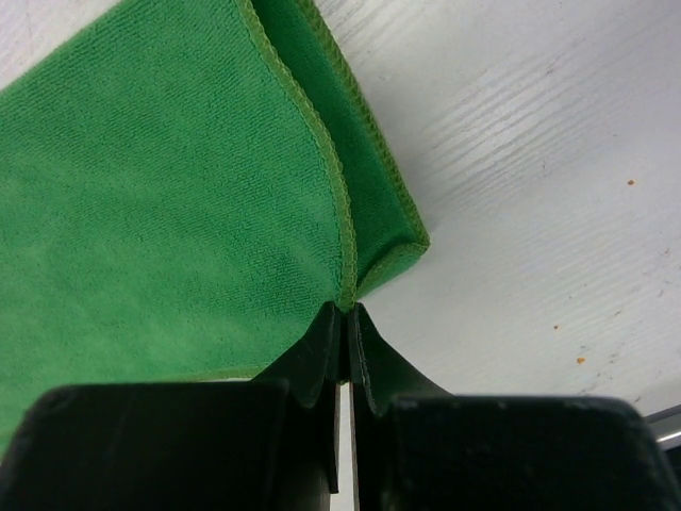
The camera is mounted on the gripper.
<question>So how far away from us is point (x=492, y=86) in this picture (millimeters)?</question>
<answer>approx. 146 mm</answer>
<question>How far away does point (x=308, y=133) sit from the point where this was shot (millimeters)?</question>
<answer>approx. 153 mm</answer>
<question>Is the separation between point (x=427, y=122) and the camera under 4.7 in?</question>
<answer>no</answer>
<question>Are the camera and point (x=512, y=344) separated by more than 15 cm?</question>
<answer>yes</answer>
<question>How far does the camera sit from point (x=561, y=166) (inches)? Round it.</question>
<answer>approx. 6 in</answer>
